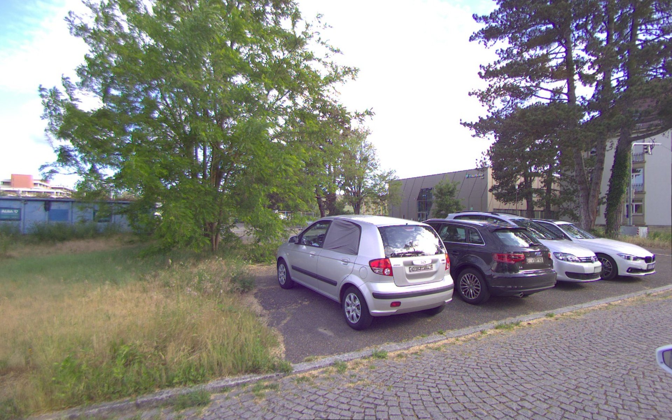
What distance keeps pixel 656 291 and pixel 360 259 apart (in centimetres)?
749

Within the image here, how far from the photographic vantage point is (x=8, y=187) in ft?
49.0

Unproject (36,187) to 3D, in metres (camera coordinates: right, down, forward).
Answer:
(-13.35, -1.07, 15.22)

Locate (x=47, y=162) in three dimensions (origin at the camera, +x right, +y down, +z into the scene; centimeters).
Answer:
(-910, -152, 1077)

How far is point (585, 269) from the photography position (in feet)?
24.6

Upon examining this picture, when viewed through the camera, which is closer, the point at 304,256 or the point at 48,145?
the point at 304,256

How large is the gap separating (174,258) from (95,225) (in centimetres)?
748

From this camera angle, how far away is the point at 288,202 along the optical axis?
788cm

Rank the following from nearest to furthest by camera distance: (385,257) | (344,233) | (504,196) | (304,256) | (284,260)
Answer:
1. (385,257)
2. (344,233)
3. (304,256)
4. (284,260)
5. (504,196)

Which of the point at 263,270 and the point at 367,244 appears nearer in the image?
the point at 367,244

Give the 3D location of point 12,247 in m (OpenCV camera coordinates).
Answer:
(-10.48, 1.10, 11.09)

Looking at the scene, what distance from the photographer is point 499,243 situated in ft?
19.1

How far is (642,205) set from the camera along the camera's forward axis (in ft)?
134

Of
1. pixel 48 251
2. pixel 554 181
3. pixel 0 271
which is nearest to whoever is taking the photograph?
pixel 0 271

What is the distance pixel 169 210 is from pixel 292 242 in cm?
237

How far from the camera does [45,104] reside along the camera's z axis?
712 cm

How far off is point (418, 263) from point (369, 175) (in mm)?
43670

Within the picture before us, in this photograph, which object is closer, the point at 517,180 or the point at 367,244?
the point at 367,244

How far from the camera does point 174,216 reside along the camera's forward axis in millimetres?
6627

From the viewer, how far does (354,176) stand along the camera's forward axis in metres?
48.7

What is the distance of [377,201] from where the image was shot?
162 ft

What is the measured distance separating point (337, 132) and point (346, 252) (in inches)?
198

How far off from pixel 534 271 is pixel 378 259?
10.5 ft
